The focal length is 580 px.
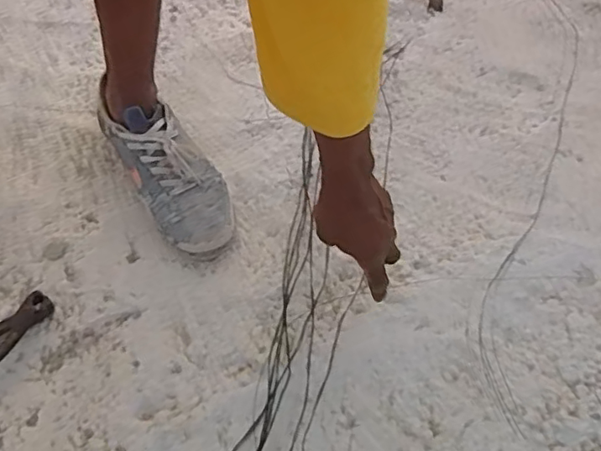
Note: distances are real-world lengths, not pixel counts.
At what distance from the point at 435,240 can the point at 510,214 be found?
11.6 centimetres

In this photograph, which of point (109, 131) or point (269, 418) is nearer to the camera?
point (269, 418)

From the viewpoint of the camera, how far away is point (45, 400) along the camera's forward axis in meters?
0.608

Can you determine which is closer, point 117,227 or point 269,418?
point 269,418

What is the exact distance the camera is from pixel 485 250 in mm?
734

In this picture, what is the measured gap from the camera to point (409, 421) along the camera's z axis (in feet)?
2.026

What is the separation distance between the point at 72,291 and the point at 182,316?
0.132 metres

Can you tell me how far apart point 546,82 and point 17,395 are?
33.91 inches

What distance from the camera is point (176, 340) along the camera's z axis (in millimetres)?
650

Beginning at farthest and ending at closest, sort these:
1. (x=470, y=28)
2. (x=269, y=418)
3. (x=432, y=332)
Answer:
1. (x=470, y=28)
2. (x=432, y=332)
3. (x=269, y=418)

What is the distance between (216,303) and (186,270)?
0.192 ft

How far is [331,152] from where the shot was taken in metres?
0.492

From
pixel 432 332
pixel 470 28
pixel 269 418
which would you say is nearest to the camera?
pixel 269 418

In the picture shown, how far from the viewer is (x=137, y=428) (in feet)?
1.949

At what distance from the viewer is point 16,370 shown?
62.3cm

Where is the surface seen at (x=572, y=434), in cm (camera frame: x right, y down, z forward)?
(29.0, 22.2, 61.5)

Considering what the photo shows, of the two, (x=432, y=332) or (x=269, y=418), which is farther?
(x=432, y=332)

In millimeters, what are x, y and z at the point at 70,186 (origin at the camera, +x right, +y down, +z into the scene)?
(-301, -52, 760)

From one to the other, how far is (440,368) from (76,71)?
0.662m

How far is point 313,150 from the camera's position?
0.795 metres

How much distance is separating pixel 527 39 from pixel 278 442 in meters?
0.791

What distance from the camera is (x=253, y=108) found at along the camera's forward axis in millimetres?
844

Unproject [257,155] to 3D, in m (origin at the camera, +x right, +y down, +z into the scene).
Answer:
(-0.060, -0.097, 0.800)
